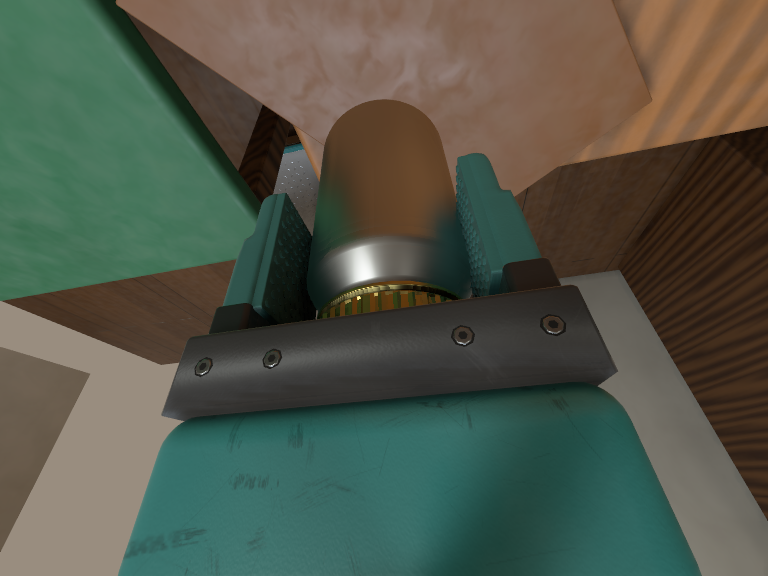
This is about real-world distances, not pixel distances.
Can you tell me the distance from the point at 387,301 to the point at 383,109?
0.10 metres

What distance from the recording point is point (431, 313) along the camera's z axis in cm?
6.7

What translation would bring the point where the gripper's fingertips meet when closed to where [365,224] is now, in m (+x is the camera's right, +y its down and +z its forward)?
(-0.004, 0.011, -0.025)

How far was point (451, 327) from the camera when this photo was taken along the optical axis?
0.07 m

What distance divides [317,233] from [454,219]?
0.05m

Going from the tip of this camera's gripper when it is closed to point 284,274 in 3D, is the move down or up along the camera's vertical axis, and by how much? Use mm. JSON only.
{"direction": "down", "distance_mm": 27}

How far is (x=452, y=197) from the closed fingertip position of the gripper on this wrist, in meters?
0.03

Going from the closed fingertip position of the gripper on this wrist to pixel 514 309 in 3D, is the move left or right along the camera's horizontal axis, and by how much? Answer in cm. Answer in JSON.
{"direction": "right", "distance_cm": 3.0}

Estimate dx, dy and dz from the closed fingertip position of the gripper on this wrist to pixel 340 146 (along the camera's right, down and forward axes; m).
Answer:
(-0.018, -0.033, 0.011)

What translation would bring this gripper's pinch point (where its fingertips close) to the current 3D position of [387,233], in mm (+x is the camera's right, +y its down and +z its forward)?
(3, 14, -29)

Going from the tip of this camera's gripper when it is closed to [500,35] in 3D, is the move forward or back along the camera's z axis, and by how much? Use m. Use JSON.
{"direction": "forward", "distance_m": 0.179}

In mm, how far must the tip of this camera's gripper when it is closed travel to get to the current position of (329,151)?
46

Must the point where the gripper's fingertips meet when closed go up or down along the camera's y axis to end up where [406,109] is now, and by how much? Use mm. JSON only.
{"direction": "up", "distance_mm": 55}

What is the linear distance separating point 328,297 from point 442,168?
3.08 inches

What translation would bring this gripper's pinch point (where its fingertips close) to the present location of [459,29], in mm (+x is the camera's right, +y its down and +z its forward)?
(78, -226, 174)

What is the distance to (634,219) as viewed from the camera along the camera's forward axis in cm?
175.8

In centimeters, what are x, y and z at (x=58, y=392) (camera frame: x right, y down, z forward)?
(-346.3, 111.2, 320.0)

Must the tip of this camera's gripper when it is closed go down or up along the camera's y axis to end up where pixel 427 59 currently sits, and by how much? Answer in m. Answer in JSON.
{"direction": "up", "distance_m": 0.212}

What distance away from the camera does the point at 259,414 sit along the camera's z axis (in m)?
0.07

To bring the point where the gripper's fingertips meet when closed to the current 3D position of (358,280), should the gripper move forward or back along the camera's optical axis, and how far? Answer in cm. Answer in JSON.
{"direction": "back", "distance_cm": 2.7}
